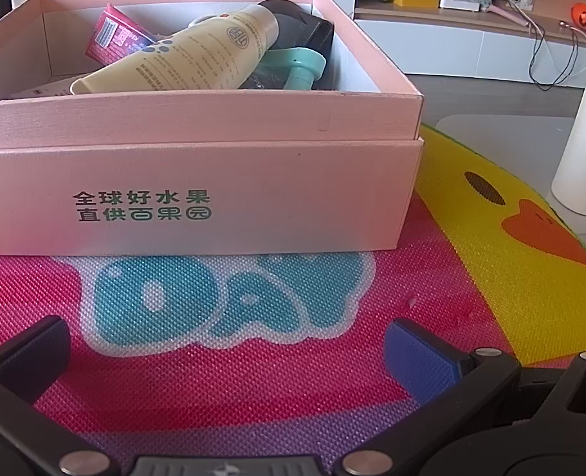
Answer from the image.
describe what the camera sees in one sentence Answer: An open pink box with green Chinese lettering holds a cream tube and other small items, sitting on a colorful printed cloth with dark gripper fingers in the foreground.
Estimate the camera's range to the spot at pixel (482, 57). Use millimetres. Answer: 1813 millimeters
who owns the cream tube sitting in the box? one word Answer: Unknown
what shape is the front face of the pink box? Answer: It's a wide rectangle.
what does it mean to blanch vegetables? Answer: Boil briefly, then chill in ice water
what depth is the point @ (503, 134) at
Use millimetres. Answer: 568 millimeters
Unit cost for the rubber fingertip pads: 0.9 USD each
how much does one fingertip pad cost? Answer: 0.9 USD
